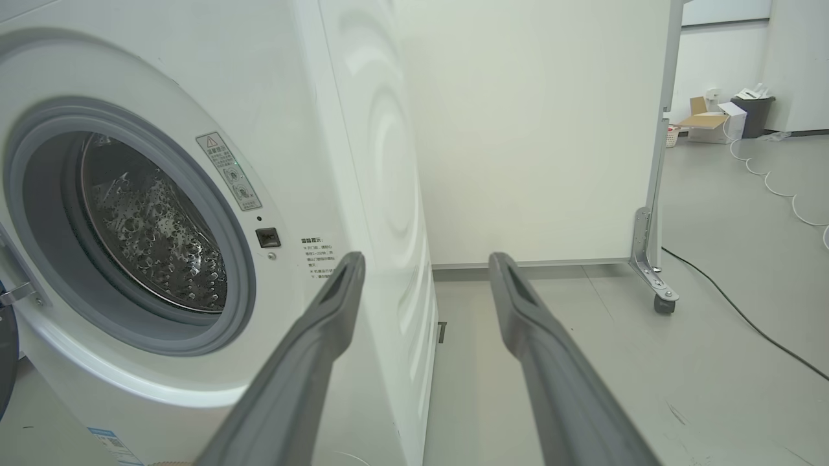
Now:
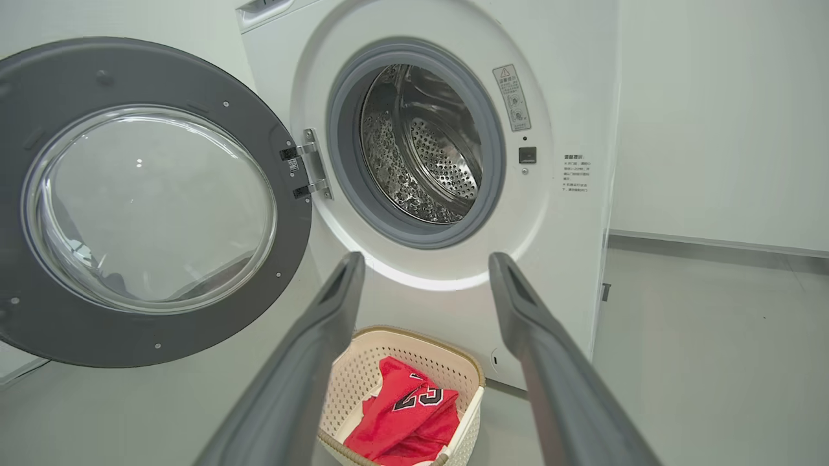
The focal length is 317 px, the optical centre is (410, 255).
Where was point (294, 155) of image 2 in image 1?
out of view
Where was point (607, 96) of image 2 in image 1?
[325, 172]
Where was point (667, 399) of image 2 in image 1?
[501, 443]
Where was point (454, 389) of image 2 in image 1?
out of view
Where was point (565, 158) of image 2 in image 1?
[302, 242]
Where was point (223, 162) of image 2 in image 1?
out of view
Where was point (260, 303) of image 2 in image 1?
out of view
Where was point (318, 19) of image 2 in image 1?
out of view
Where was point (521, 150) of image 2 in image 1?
[258, 232]
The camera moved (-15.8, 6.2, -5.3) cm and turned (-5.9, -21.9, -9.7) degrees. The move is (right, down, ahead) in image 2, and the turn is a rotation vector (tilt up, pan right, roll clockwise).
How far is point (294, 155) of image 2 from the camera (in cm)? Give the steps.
Match in image 1: out of view, so can't triangulate
Depth: about 58.6 cm
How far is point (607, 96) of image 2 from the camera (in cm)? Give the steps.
Match in image 1: (325, 172)
Lens distortion: small
Corrected for the turn = (325, 172) rotated by (5.9, 21.9, 9.7) degrees = (465, 135)
Disparity in x = 465 - 607 = -142 px
Pixels from centre = 465 - 410 = 55 px
Depth = (focal length * move right - pixels from centre * move ahead) / disparity = (317 * (-15.8) - 55 * (-5.3)) / (-142) = (-5008.6 - (-291.5)) / (-142) = -4717.1 / (-142) = 33.2 cm
